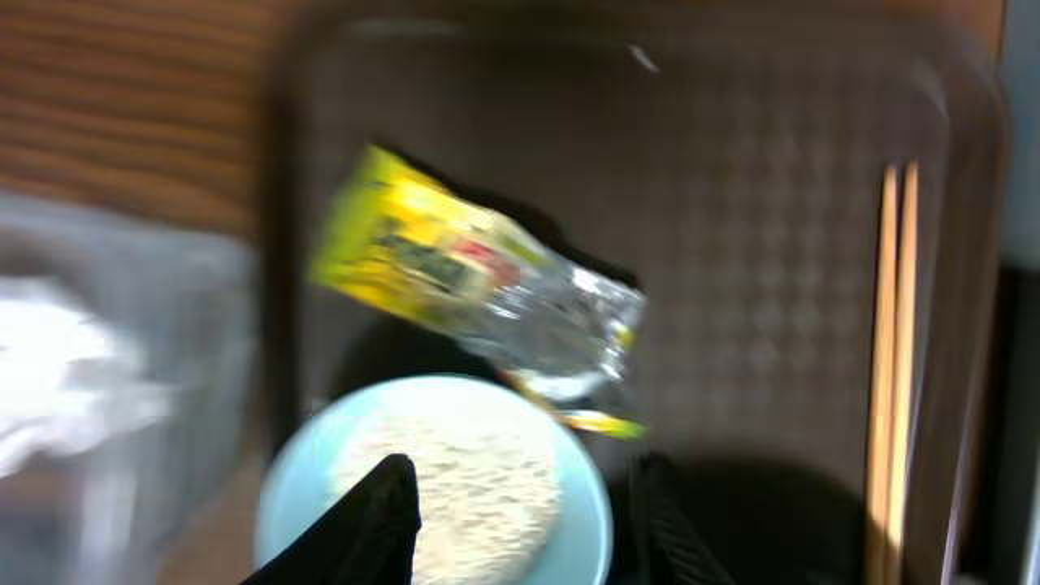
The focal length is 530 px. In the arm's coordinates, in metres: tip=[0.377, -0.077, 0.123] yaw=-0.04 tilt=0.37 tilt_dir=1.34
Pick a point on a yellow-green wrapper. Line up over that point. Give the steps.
Yellow-green wrapper: pixel (473, 293)
Spot straight below the gripper: (500, 350)
Offset right in the picture ≈ -0.010 m
Offset up in the picture ≈ 0.024 m
Picture right, in the arm's axes = (cos(yaw), sin(yaw)) = (cos(-0.04), sin(-0.04)) = (0.999, -0.040)
Picture up, in the arm's axes = (-sin(yaw), cos(yaw)) = (0.040, 0.999)
Move = offset right × picture right + offset up × picture up = -0.010 × (0.999, -0.040) + 0.024 × (0.040, 0.999) = (-0.009, 0.024) m
Goal = tip + move = (0.377, -0.077) + (-0.009, 0.024) = (0.368, -0.053) m
Length of the move = √((-0.009)² + 0.024²) = 0.026 m
Already lined up (within 0.02 m)? 0.026 ≥ 0.02, so no
